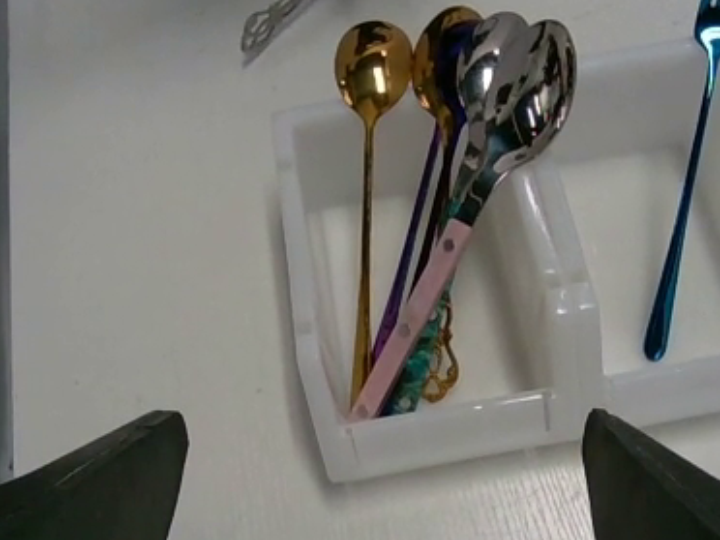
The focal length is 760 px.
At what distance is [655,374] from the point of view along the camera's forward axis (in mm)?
334

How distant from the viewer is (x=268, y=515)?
371mm

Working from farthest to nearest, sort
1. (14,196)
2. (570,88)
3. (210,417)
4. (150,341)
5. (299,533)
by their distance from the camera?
1. (14,196)
2. (150,341)
3. (210,417)
4. (299,533)
5. (570,88)

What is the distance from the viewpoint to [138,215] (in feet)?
1.551

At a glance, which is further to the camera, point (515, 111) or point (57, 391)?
point (57, 391)

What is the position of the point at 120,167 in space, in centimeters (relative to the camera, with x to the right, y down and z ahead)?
(-14.9, -6.3, 49.3)

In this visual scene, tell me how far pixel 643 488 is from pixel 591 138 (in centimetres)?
35.1

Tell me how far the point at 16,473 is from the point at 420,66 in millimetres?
295

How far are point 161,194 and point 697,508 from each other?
427 mm

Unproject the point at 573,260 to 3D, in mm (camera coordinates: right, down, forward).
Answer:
(95, -4, 332)

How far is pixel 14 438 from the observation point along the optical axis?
1.346 ft

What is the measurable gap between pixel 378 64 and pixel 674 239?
17.3 centimetres

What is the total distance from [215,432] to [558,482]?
178mm

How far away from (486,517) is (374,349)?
0.100 m

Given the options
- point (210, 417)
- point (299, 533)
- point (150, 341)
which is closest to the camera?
point (299, 533)

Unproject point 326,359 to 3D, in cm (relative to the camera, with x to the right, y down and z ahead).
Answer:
(-1.5, 4.1, 34.4)

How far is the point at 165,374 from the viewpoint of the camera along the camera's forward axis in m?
0.417

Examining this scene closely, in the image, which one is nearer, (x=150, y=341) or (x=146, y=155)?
(x=150, y=341)

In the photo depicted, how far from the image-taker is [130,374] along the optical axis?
42.0 centimetres

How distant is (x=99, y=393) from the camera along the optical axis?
416 mm

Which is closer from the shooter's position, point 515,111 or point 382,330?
point 515,111

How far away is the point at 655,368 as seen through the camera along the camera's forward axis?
13.21 inches

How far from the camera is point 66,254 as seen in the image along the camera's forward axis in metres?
0.466
